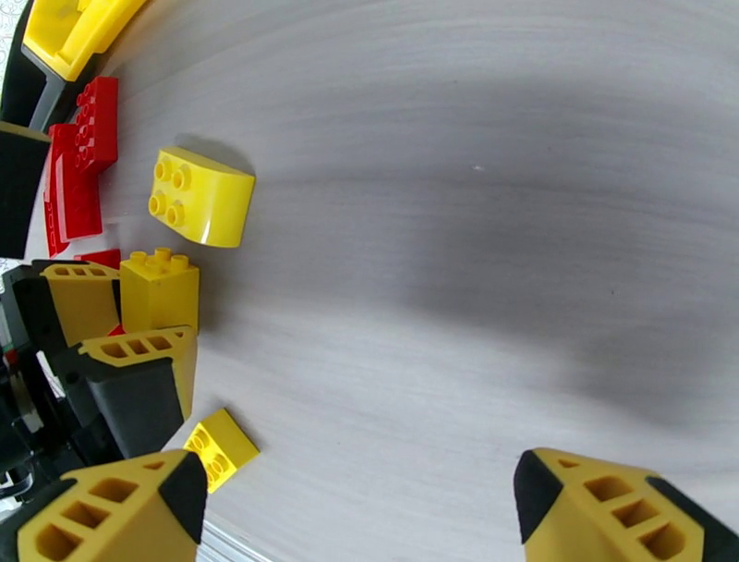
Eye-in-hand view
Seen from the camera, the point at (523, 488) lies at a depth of 9 cm.
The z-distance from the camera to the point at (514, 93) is 10 cm.
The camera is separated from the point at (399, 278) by 13 cm.
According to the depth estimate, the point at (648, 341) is 9 cm from the camera.
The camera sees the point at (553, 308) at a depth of 11 cm.
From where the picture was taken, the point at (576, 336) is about 11 cm away.
